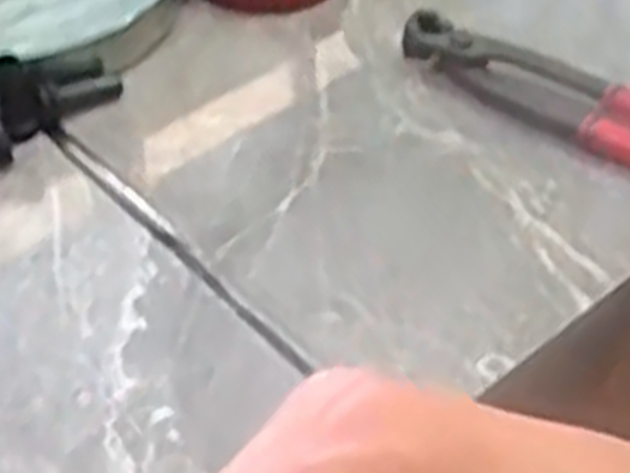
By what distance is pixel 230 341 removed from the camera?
1.471 ft

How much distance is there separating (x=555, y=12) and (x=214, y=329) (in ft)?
0.791

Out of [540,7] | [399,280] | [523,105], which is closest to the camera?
[399,280]

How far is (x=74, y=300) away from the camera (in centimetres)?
45.9

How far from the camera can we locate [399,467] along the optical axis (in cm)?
17.0

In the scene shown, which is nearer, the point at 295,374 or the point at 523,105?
the point at 295,374

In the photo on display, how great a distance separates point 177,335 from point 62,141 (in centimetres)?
11.2

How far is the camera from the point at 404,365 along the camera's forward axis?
0.441 metres

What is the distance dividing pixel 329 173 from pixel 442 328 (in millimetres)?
87

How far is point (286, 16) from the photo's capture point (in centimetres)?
57.3

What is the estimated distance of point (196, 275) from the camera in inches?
18.50

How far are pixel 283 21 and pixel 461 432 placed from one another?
16.33 inches

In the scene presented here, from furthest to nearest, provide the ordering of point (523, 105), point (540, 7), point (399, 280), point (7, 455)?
point (540, 7)
point (523, 105)
point (399, 280)
point (7, 455)

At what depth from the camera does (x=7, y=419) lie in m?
0.424

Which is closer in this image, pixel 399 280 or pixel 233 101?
pixel 399 280

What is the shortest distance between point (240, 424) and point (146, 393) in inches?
1.37

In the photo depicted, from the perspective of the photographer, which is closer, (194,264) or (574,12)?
(194,264)

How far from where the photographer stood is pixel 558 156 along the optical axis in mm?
510

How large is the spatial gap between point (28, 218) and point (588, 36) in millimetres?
266

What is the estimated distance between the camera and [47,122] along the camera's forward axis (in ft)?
1.694

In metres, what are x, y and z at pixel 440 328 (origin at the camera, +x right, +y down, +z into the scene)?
(0.045, 0.033, 0.452)

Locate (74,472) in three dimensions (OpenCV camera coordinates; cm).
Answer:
(-7.8, 7.6, 41.0)

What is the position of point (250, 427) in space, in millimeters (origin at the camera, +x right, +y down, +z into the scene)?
(-22, 65, 425)
